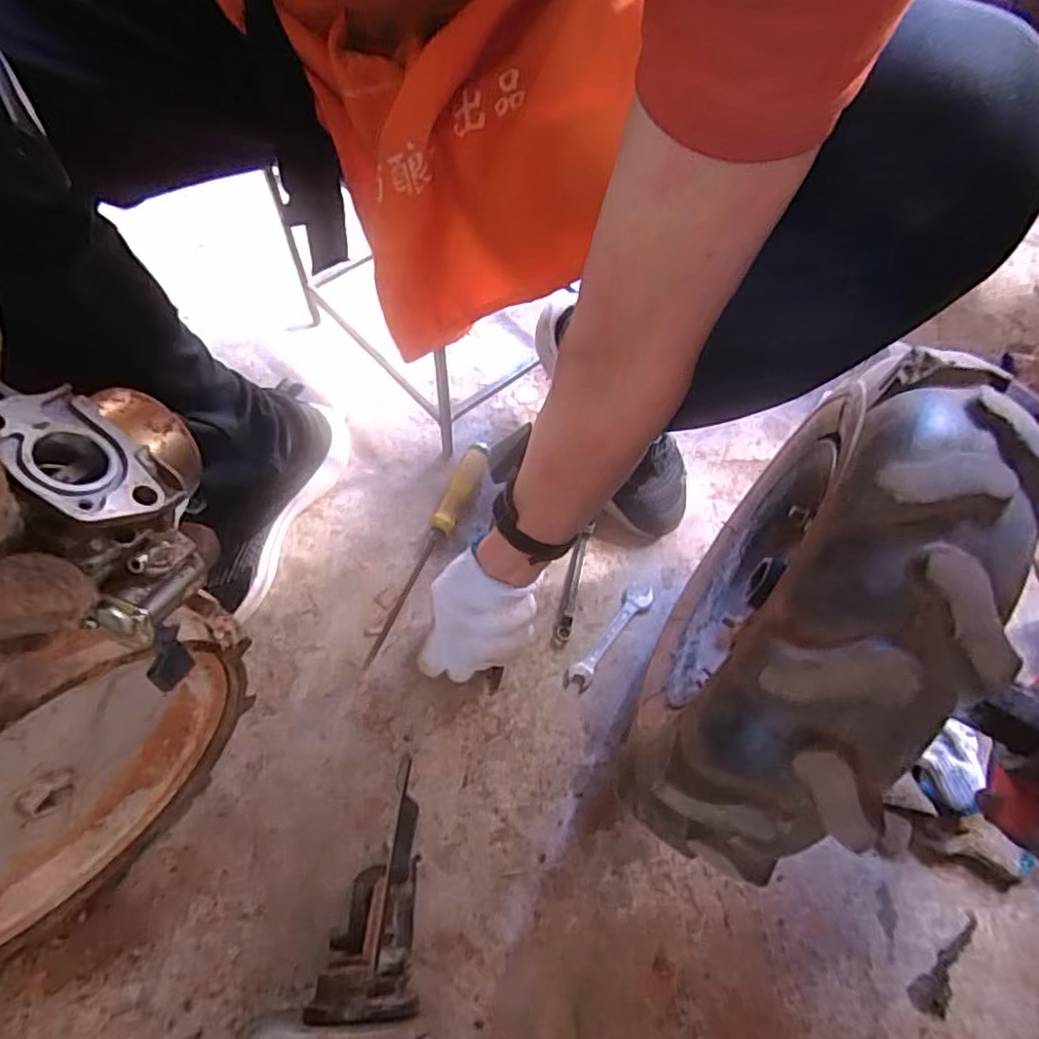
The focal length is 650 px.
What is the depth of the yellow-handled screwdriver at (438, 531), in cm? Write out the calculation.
Edge pixels: (473, 444), (367, 670)
Actual size across the view: about 26.2 cm
Size in the image = sqrt((473 - 367)^2 + (670 - 444)^2) = 250 px
Depth = focal length * actual size / size in the image = 650 * 26.2 / 250 = 68.1 cm
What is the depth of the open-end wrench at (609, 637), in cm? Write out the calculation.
Edge pixels: (646, 588), (568, 688)
Actual size across the view: about 12.9 cm
Size in the image = sqrt((646 - 568)^2 + (688 - 588)^2) = 127 px
Depth = focal length * actual size / size in the image = 650 * 12.9 / 127 = 66.0 cm
